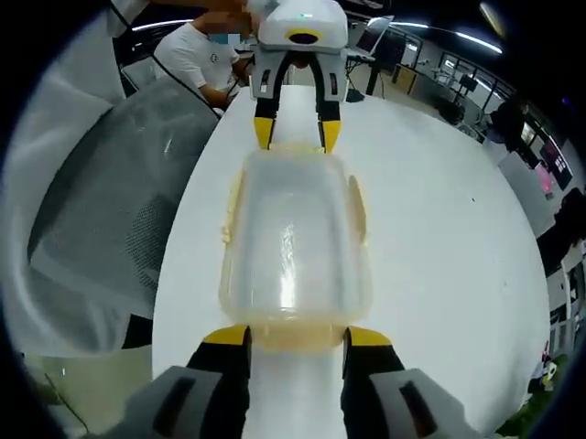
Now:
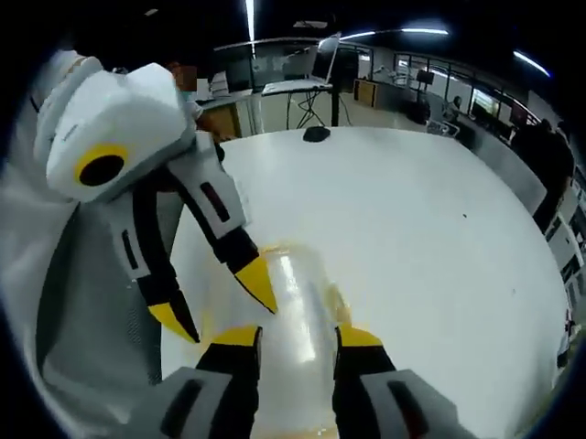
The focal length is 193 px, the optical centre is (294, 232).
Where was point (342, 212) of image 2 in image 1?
[366, 160]
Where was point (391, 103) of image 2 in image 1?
[427, 96]
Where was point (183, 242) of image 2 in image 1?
[213, 155]
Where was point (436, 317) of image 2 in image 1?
[434, 271]
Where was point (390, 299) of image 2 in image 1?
[397, 239]
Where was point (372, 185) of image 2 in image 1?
[395, 148]
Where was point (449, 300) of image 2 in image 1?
[447, 261]
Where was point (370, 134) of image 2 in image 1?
[401, 111]
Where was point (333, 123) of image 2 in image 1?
[368, 92]
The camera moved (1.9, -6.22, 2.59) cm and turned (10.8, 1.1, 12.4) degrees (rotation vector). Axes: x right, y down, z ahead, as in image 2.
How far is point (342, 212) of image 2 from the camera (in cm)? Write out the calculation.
In image 1: (366, 160)
Lens distortion: too large to triangulate
Depth: about 32.1 cm
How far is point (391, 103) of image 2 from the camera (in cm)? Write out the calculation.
In image 1: (427, 96)
Lens distortion: too large to triangulate
Depth: about 374.7 cm
